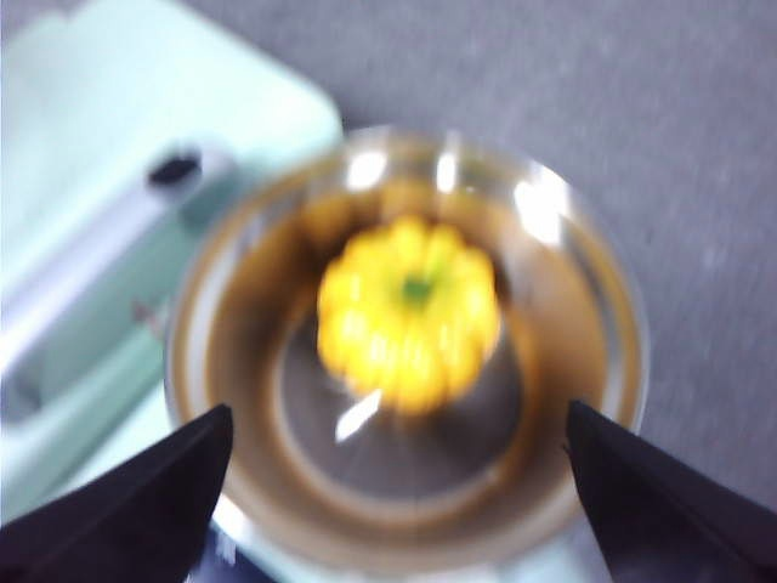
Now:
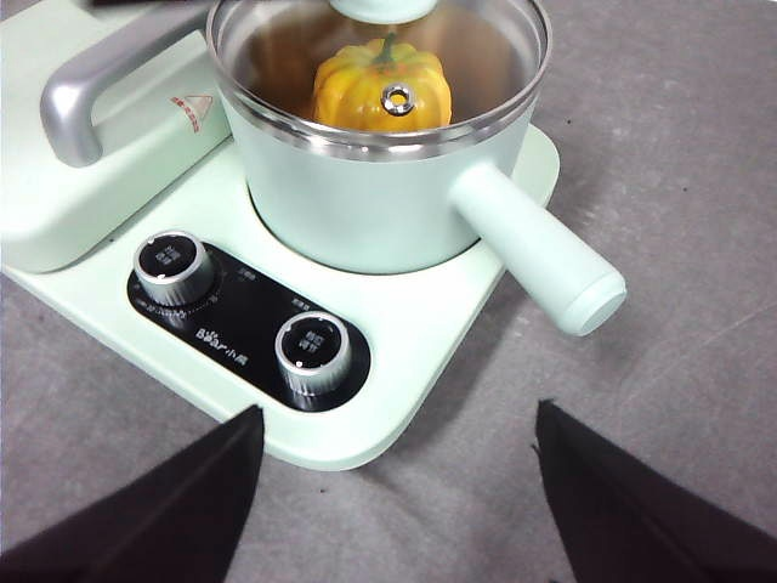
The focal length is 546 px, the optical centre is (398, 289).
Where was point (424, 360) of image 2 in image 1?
out of view
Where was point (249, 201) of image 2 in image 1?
hidden
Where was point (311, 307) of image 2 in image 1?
out of view
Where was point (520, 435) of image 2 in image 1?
out of view
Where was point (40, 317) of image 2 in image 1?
hidden
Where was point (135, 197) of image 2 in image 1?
[90, 437]
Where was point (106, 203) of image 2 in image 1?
[52, 464]
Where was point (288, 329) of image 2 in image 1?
out of view
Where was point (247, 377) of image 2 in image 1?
out of view
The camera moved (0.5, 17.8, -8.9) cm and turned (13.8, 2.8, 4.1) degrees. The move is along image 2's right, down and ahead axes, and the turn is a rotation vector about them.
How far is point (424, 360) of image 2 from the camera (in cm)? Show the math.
In image 1: out of view, so can't triangulate
Depth ≈ 26.3 cm
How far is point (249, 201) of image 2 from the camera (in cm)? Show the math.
In image 1: hidden, so can't triangulate
Depth ≈ 31.4 cm
